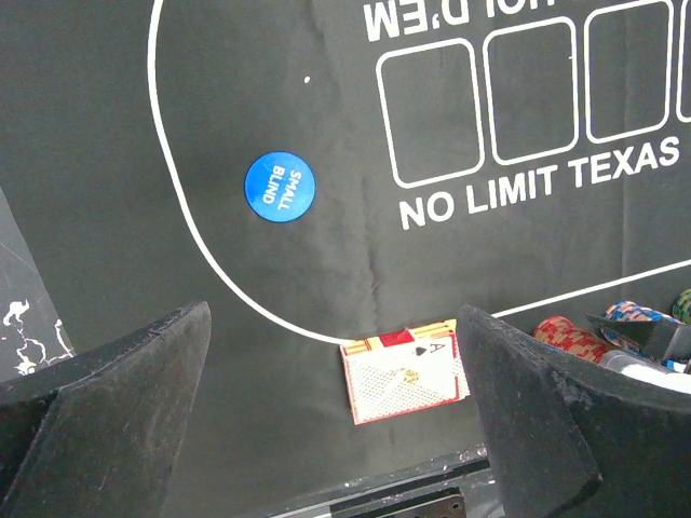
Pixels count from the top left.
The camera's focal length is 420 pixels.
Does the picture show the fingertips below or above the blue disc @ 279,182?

Below.

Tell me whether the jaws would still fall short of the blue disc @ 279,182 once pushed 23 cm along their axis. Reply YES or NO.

NO.

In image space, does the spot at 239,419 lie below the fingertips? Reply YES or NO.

YES.

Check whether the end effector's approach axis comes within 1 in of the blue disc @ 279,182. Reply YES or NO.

NO.

